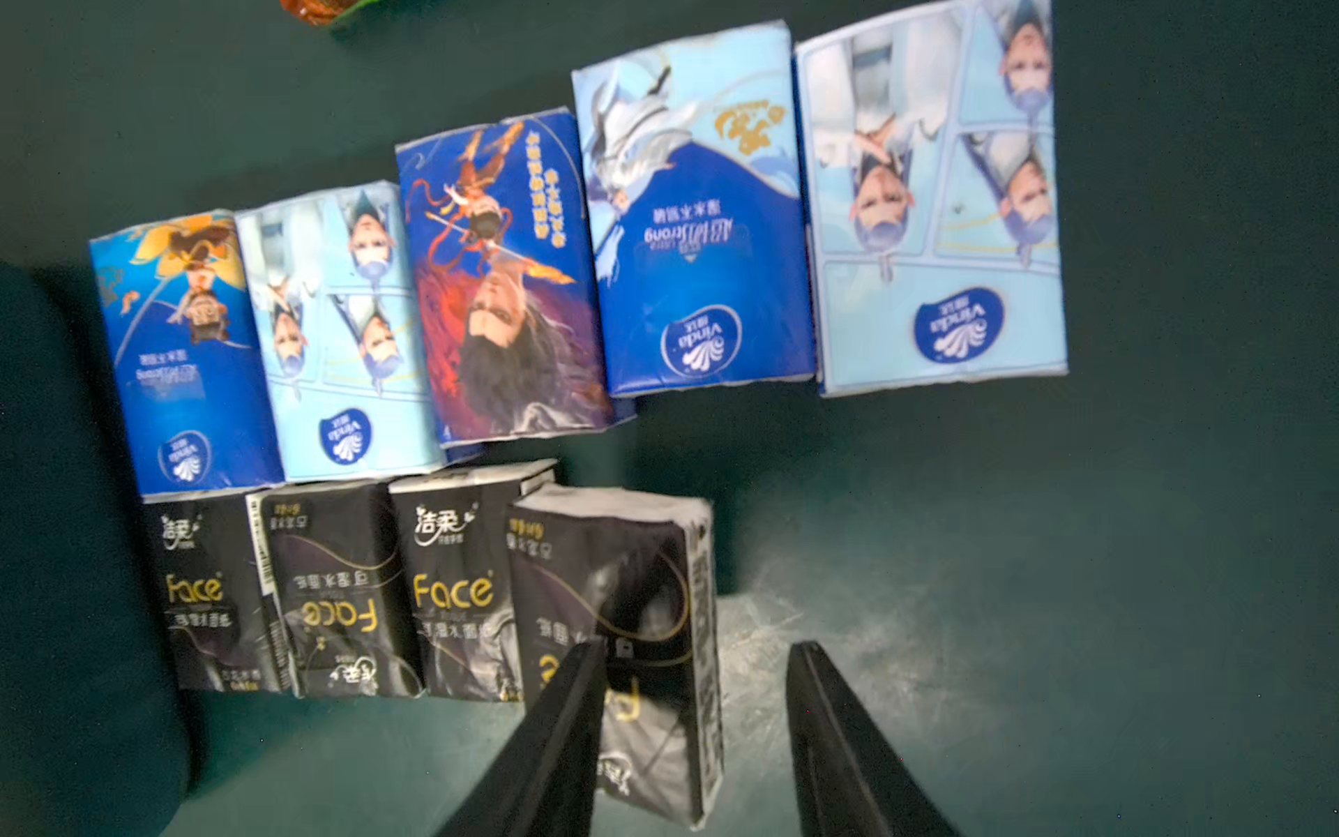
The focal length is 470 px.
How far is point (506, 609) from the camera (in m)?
0.133
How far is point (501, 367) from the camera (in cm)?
12.2
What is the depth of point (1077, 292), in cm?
12.3
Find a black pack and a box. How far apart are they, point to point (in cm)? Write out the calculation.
Black pack: pixel (453, 503), depth ≈ 13.6 cm
Box: pixel (685, 109), depth ≈ 11.0 cm
Difference across the image ≈ 11.3 cm
Depth difference = 13.6 - 11.0 = 2.6 cm
Straight-line distance = √(difference across the image² + depth difference²) = √(11.3² + 2.6²) = 11.6 cm
